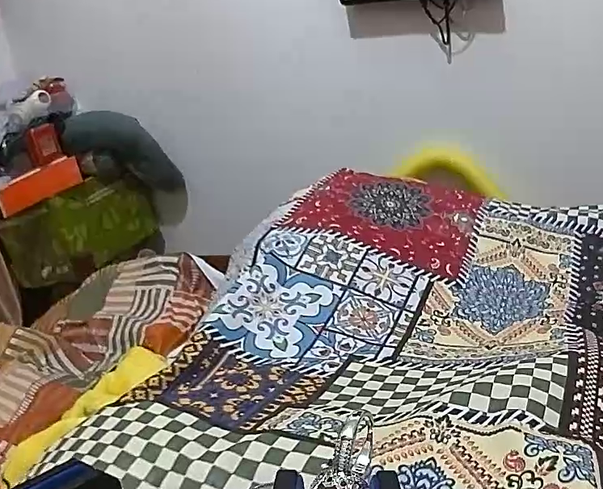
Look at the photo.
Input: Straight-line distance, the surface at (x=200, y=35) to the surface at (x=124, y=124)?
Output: approx. 0.38 metres
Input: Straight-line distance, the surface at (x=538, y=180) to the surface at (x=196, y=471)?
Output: approx. 1.26 metres
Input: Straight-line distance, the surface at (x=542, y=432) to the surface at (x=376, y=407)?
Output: approx. 0.14 metres
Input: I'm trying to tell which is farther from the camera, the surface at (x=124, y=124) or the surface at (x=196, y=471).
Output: the surface at (x=124, y=124)
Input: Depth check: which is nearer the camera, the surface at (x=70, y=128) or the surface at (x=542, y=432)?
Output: the surface at (x=542, y=432)
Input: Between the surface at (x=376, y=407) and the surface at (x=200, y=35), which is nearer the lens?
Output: the surface at (x=376, y=407)
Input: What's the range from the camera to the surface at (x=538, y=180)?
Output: approx. 1.28 metres
